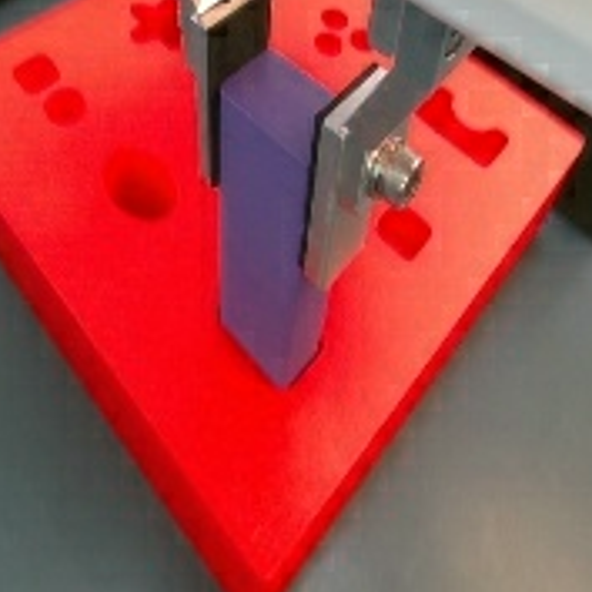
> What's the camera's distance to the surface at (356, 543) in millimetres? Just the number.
208
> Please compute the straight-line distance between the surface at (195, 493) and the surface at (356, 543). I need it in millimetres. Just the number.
76
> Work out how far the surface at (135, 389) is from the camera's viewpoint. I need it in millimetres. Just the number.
171
